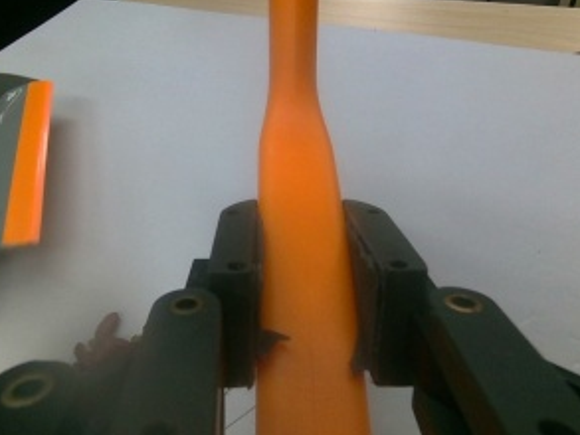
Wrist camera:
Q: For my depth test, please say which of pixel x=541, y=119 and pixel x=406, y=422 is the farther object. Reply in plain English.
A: Between pixel x=541, y=119 and pixel x=406, y=422, the object deeper in the scene is pixel x=541, y=119.
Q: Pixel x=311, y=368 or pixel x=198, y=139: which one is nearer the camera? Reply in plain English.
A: Between pixel x=198, y=139 and pixel x=311, y=368, the nearer to the camera turns out to be pixel x=311, y=368.
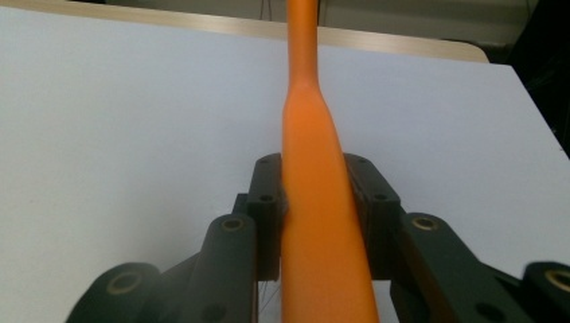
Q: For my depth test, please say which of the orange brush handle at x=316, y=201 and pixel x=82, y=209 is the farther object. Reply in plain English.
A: Between the orange brush handle at x=316, y=201 and pixel x=82, y=209, the object deeper in the scene is pixel x=82, y=209.
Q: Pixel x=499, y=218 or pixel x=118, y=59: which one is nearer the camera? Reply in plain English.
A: Between pixel x=118, y=59 and pixel x=499, y=218, the nearer to the camera turns out to be pixel x=499, y=218.
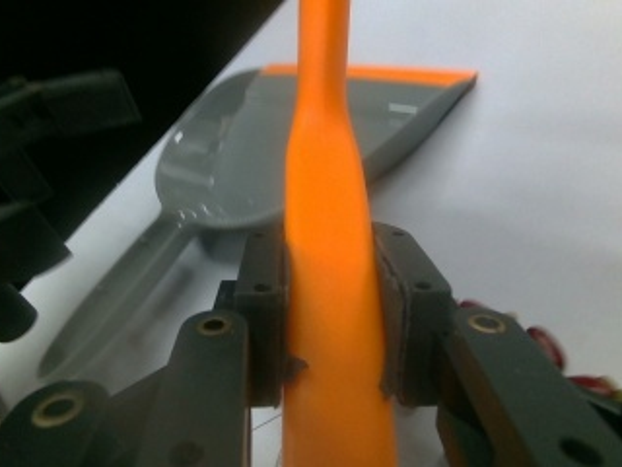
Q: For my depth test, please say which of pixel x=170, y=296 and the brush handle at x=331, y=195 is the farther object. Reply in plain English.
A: Between pixel x=170, y=296 and the brush handle at x=331, y=195, the object deeper in the scene is pixel x=170, y=296.
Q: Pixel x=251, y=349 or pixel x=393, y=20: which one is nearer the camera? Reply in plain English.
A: Between pixel x=393, y=20 and pixel x=251, y=349, the nearer to the camera turns out to be pixel x=251, y=349.
